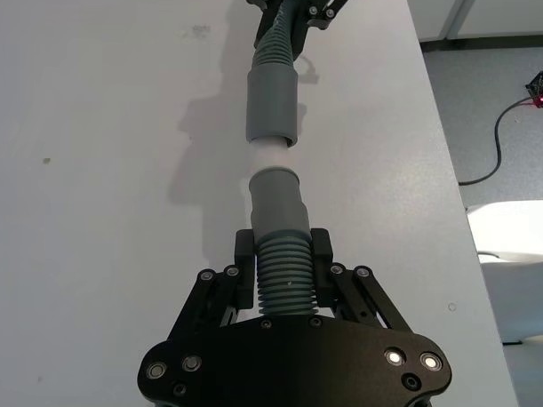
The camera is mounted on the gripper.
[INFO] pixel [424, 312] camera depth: 218 mm
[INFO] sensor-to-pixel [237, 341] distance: 107 mm
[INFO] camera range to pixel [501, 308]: 590 mm
